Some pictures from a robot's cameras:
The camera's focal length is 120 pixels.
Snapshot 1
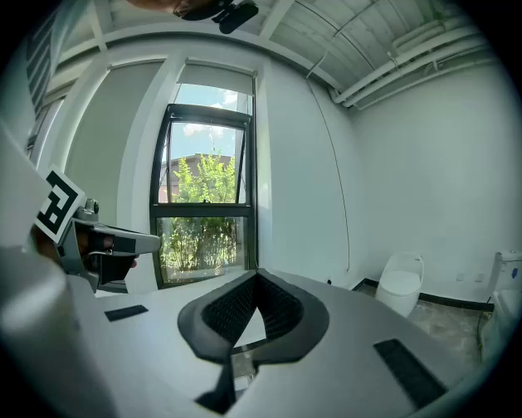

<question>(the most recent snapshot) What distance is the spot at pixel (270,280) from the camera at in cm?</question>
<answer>approx. 8.7 centimetres</answer>
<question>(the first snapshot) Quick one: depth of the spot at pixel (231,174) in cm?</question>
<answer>approx. 111.5 centimetres</answer>
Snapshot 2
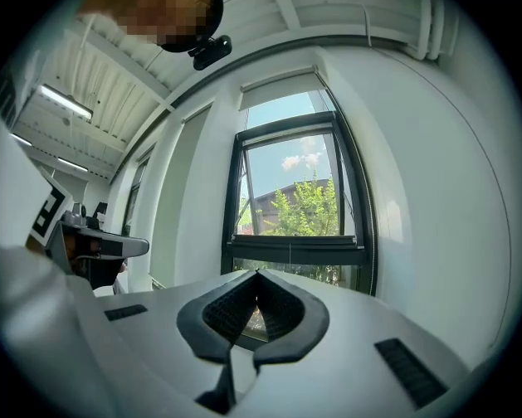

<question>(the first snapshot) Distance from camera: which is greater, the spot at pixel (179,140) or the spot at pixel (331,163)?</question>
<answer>the spot at pixel (331,163)</answer>
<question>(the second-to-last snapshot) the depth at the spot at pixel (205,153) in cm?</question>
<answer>approx. 99.9 centimetres</answer>
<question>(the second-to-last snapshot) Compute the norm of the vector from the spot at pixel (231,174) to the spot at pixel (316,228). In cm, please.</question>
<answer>approx. 85.6 centimetres</answer>
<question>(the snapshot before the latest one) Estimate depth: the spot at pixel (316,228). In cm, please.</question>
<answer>approx. 91.1 centimetres</answer>
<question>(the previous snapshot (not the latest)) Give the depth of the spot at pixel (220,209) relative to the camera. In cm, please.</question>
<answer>approx. 89.6 centimetres</answer>
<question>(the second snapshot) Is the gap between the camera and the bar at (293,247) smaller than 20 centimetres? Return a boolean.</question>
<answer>false</answer>
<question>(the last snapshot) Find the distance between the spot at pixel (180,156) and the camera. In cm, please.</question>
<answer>approx. 100.9 centimetres</answer>
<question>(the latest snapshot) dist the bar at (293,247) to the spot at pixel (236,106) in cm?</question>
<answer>approx. 114.6 centimetres</answer>
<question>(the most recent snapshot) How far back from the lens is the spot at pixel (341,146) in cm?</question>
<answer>approx. 57.6 centimetres</answer>
